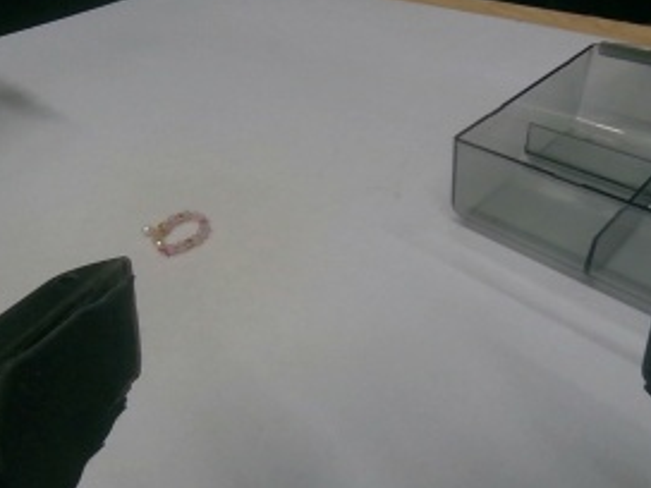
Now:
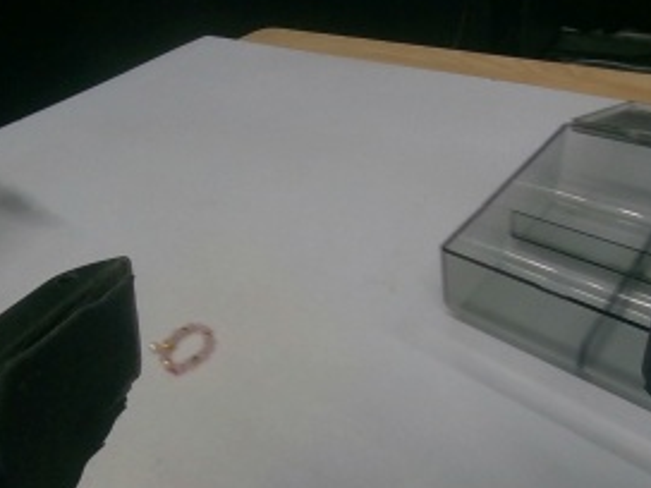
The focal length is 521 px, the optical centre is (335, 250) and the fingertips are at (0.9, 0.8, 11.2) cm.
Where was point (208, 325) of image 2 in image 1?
[205, 214]
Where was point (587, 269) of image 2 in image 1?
[601, 187]
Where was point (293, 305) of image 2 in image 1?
[293, 202]
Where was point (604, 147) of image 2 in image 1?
[630, 70]
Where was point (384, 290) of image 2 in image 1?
[388, 196]
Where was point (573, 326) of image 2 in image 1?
[581, 236]
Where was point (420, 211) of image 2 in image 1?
[432, 129]
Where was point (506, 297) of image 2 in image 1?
[516, 206]
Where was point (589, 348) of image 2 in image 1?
[596, 254]
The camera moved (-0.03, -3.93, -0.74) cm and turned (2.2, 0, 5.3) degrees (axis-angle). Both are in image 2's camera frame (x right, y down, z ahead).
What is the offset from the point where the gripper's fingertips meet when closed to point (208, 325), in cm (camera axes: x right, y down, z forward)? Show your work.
Same point in image 1: (205, 214)
Lens distortion: small
With the camera's turn undone = (205, 214) rotated by (-2.2, 0, -5.3) degrees = (203, 246)
Parallax in y = 246 - 325 = -79 px
Pixels from centre = 246 - 250 = -4 px
Depth = (focal length * move down - pixels from centre * move ahead) / parallax = (521 * (-3.93) - (-4) * (-0.74)) / (-79) = (-2047.53 - 2.96) / (-79) = -2050.49 / (-79) = 26.0 cm
Right of the camera = (x - centre x) * depth / focal length = (208 - 335) * 26.0 / 521 = -6.3 cm
Down from the camera = (y - centre y) * depth / focal length = (325 - 250) * 26.0 / 521 = 3.7 cm
Offset = (right, down, depth) - fingertips = (-6.3, 3.7, 26.0) - (0.9, 0.8, 11.2) = (-7.2, 2.9, 14.8) cm
Between the fingers? no
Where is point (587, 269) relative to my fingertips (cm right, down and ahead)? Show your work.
Same point in image 1: (601, 187)
Lens distortion: small
With the camera's turn undone = (601, 187) rotated by (-2.2, 0, -5.3) degrees = (594, 183)
Parallax in y = 183 - 269 = -86 px
Pixels from centre = 183 - 250 = -67 px
Depth = (focal length * move down - pixels from centre * move ahead) / parallax = (521 * (-3.93) - (-67) * (-0.74)) / (-86) = (-2047.53 - 49.58) / (-86) = -2097.11 / (-86) = 24.4 cm
Right of the camera = (x - centre x) * depth / focal length = (587 - 335) * 24.4 / 521 = 11.8 cm
Down from the camera = (y - centre y) * depth / focal length = (269 - 250) * 24.4 / 521 = 0.9 cm
Offset = (right, down, depth) - fingertips = (11.8, 0.9, 24.4) - (0.9, 0.8, 11.2) = (10.9, 0.1, 13.2) cm
Between the fingers? no
